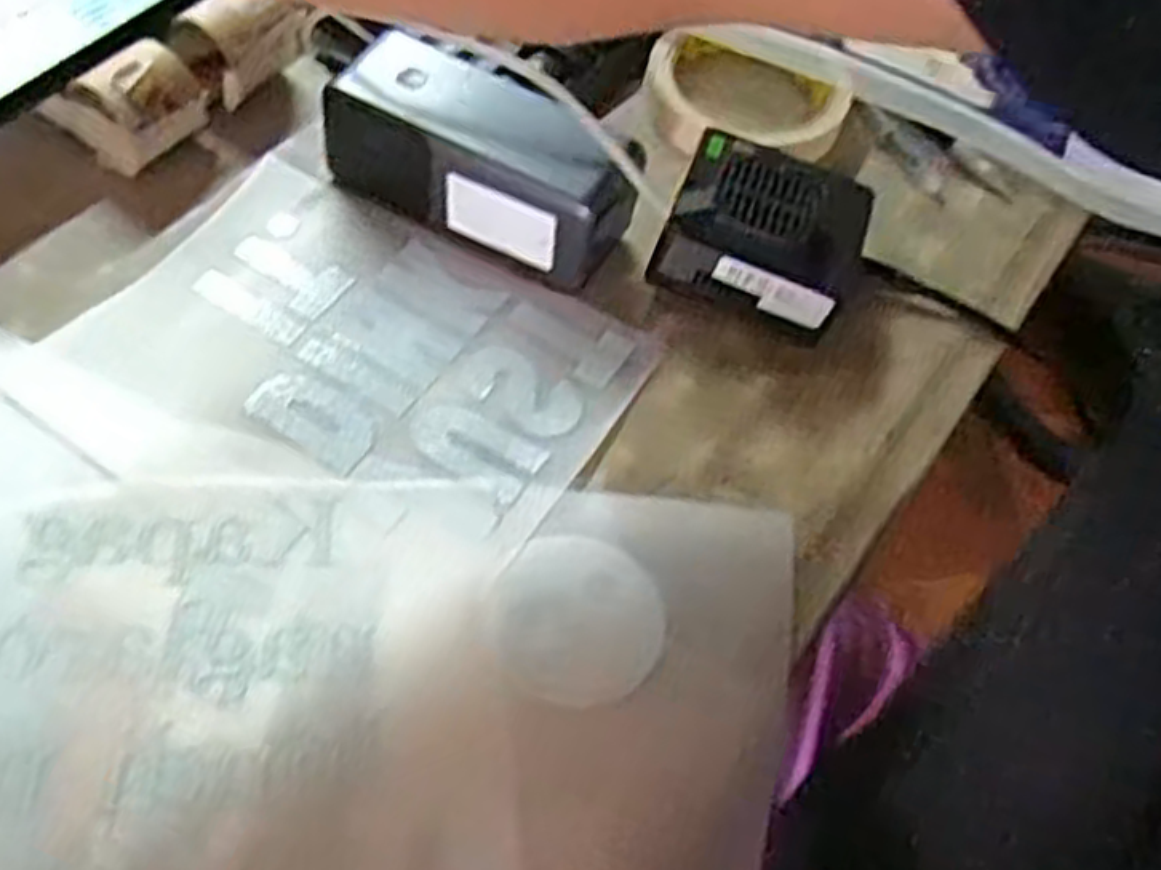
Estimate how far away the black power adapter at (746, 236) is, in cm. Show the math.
Edges: (674, 201), (860, 271)
Physical size ≈ 8.2 cm
Apparent size = √((860 - 674)² + (271 - 201)²) = 199 px
Focal length ≈ 1090 px
Depth = focal length × physical size / apparent size = 1090 × 8.2 / 199 = 44.9 cm
